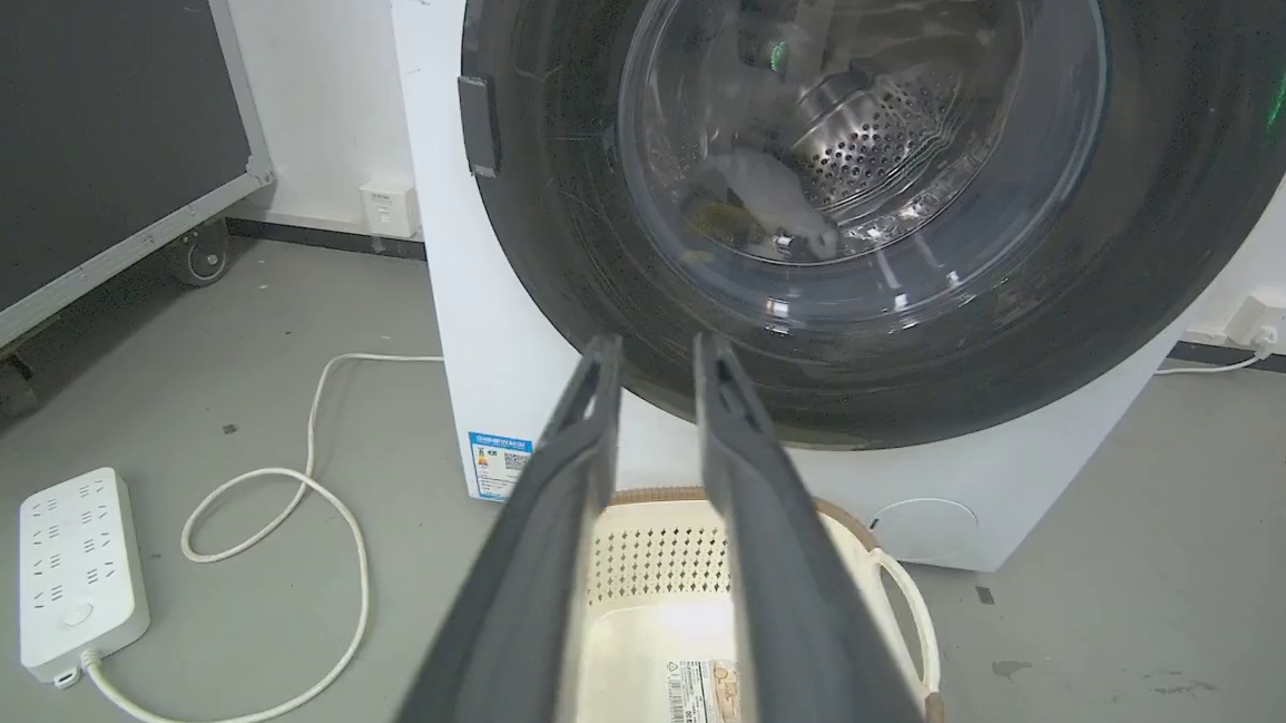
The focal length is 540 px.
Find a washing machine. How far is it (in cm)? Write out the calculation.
Pixel: (889, 150)
Endpoints: (426, 250), (1235, 250)
Span in pixels = 1235 − 426 = 809 px
Real span ≈ 55.9 cm
Distance = focal length × real span ÷ span in pixels = 540 × 55.9 ÷ 809 = 37.3 cm
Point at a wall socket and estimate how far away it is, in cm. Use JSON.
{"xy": [1265, 312], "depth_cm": 92.7}
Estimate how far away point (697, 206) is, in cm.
42.7
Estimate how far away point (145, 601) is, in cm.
52.7
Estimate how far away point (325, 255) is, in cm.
112.3
